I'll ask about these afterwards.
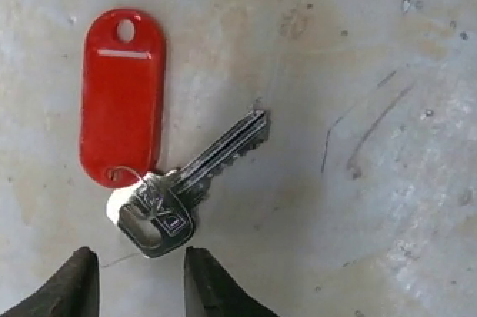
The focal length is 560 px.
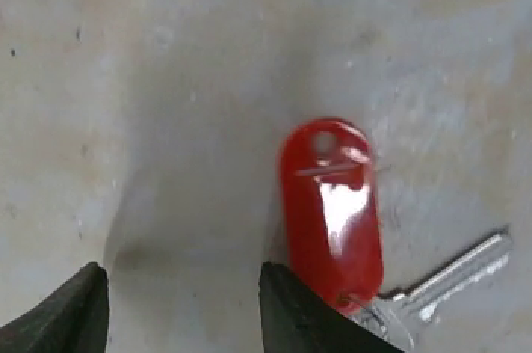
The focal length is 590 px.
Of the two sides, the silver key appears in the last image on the right.
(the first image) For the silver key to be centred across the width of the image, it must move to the right.
